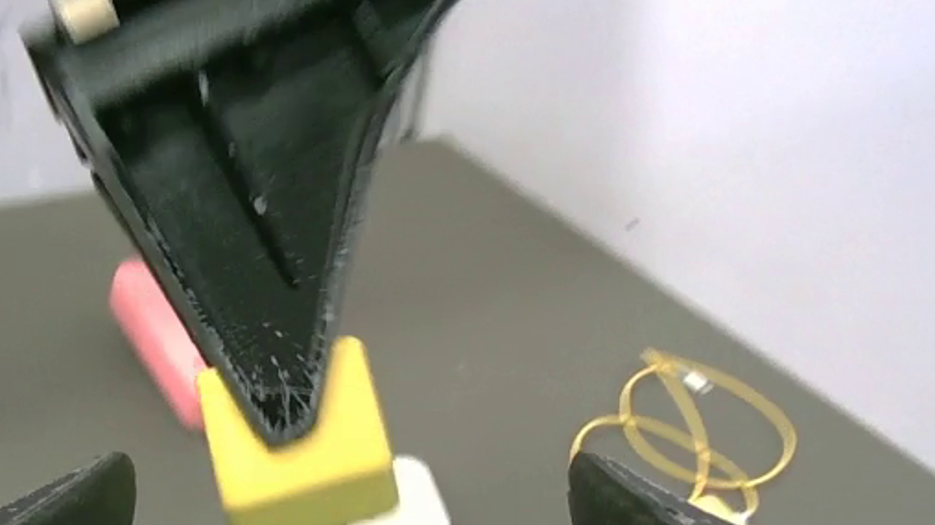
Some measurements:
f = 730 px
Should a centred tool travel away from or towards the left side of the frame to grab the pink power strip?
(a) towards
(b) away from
a
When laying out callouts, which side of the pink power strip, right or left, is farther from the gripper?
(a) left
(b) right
a
